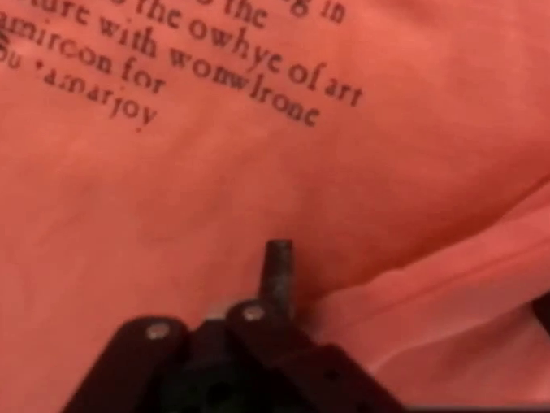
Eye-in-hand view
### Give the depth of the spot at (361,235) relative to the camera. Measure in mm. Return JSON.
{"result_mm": 162}

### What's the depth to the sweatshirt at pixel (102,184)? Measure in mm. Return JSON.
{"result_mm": 168}

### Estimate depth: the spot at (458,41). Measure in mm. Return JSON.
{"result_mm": 145}

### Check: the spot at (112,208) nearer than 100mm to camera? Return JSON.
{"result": false}

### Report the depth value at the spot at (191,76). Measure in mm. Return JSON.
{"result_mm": 155}

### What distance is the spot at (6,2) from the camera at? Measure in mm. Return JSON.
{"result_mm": 154}

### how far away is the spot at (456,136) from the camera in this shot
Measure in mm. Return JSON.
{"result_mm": 149}

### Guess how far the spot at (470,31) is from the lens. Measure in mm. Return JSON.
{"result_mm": 144}

